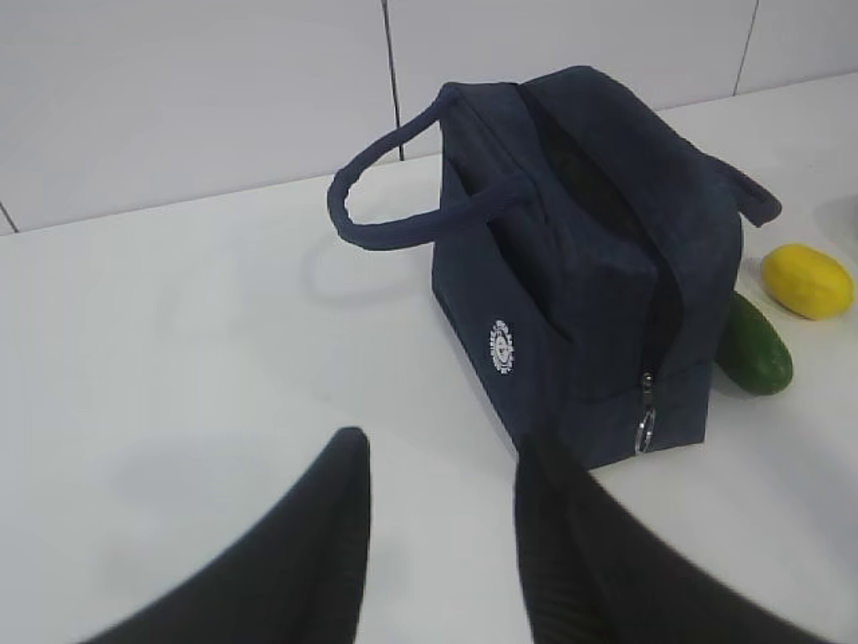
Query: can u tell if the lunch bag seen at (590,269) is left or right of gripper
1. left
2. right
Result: 2.
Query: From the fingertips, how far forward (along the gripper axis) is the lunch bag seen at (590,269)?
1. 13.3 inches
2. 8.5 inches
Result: 2.
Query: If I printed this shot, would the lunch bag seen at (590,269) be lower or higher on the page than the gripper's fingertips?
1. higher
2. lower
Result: 1.
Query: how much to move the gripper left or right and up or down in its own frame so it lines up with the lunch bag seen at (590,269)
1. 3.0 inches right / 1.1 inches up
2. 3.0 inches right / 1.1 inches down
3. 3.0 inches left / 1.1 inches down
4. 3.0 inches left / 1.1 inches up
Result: 2.
